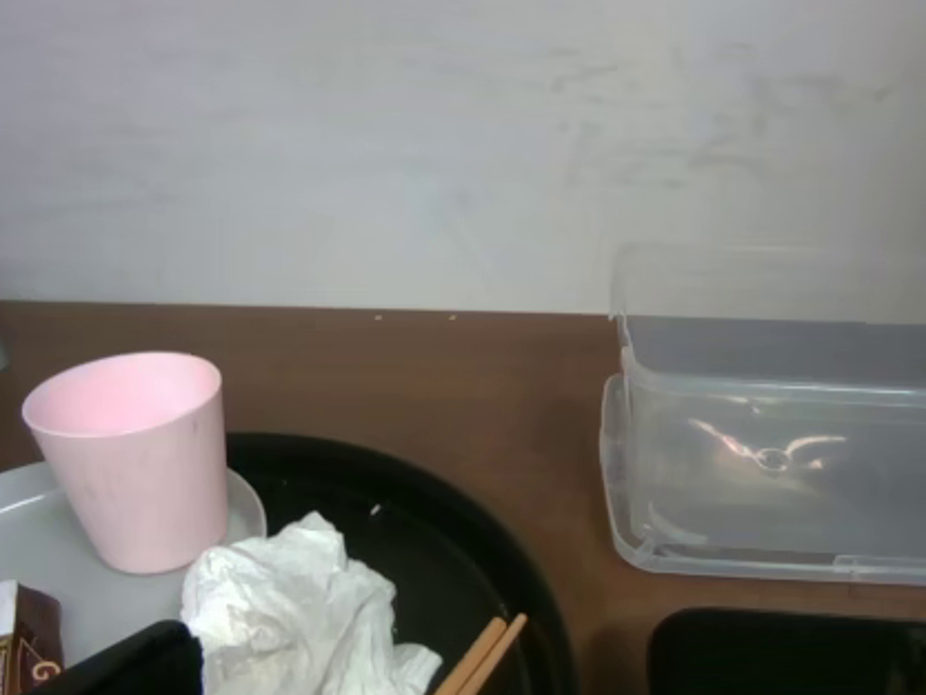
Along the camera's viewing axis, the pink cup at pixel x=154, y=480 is 30.0 cm out.
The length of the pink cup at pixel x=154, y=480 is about 10.0 cm.
